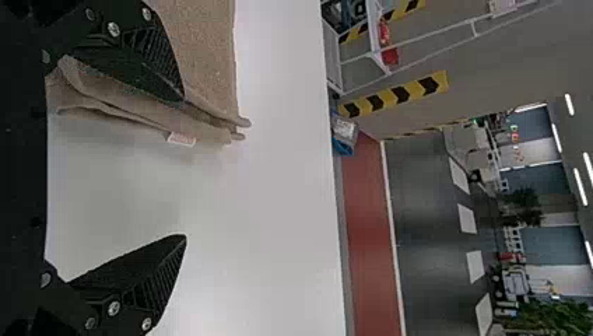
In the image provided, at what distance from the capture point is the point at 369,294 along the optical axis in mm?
2271

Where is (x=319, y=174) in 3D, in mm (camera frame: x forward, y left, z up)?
(460, -28, -11)

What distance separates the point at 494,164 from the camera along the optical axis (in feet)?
26.183

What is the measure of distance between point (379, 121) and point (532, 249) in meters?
13.368

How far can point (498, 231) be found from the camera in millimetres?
11697

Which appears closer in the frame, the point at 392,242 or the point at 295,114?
the point at 295,114

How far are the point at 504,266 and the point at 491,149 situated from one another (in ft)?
16.507

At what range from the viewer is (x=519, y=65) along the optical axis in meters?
1.760

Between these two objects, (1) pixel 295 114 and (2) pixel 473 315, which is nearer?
(1) pixel 295 114

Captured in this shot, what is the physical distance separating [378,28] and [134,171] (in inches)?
81.13

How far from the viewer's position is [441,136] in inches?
240.07

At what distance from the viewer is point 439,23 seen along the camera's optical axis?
2.028 metres

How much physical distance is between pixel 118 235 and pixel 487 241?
10484mm

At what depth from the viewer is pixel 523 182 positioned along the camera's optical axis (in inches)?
489.61

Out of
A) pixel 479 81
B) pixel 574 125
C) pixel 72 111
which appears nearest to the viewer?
pixel 72 111

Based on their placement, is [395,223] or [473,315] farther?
[473,315]

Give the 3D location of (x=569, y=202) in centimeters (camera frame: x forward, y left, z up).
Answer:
(1158.1, -1034.6, -137.0)

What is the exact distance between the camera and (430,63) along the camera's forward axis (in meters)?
1.988

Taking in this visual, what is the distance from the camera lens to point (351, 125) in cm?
218.9

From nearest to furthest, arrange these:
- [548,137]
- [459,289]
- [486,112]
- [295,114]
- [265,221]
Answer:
[265,221] < [295,114] < [486,112] < [459,289] < [548,137]

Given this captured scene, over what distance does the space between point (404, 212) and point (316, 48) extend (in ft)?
10.089

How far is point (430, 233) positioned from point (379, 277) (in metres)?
1.845

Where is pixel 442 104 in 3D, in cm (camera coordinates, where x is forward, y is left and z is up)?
(220.6, -103.3, 45.5)
